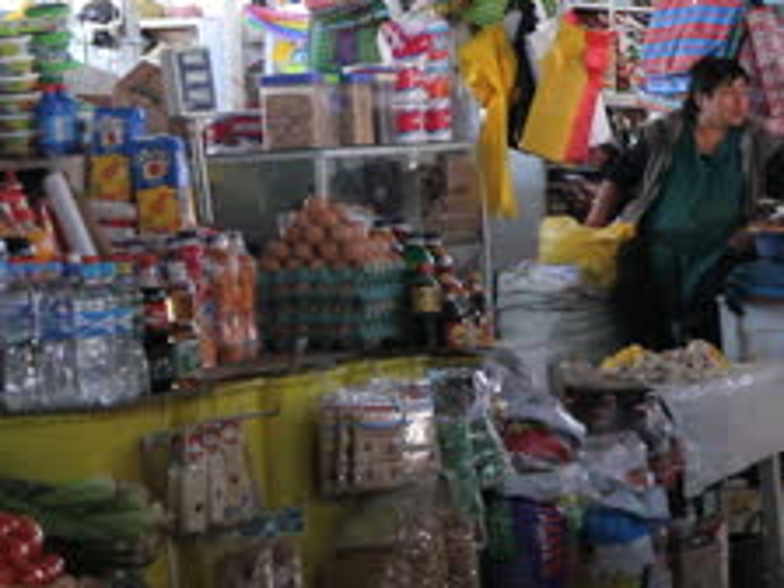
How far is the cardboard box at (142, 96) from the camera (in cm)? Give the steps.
Opposite edges: (147, 60), (148, 131)
True size ≈ 23.0 cm
Size in the image = √((148 − 147)² + (131 − 60)²) = 71 px
Focal length ≈ 2440 px
Distance from the camera = focal length × true size / size in the image = 2440 × 23.0 / 71 = 790.4 cm
